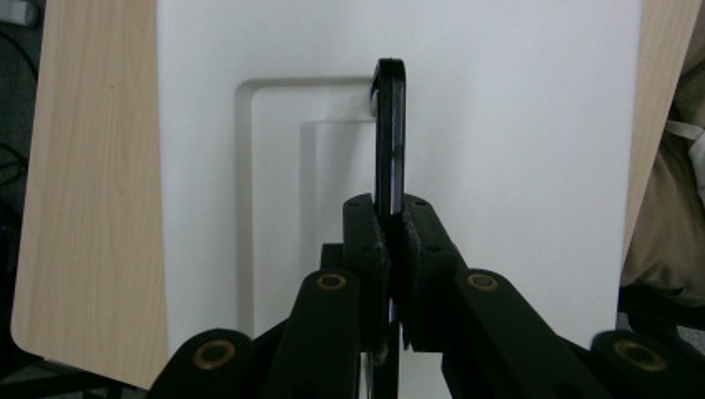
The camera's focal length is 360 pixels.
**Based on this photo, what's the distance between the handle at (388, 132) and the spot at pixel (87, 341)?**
Approximately 46.9 cm

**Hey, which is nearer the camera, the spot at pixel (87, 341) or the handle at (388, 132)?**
The handle at (388, 132)

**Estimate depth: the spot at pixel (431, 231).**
Approximately 8.9 cm

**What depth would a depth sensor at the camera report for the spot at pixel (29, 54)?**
Approximately 115.7 cm

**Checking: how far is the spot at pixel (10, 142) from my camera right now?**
Approximately 119.7 cm

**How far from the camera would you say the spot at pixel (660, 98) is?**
Approximately 29.8 cm

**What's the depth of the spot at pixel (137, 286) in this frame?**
Approximately 38.5 cm

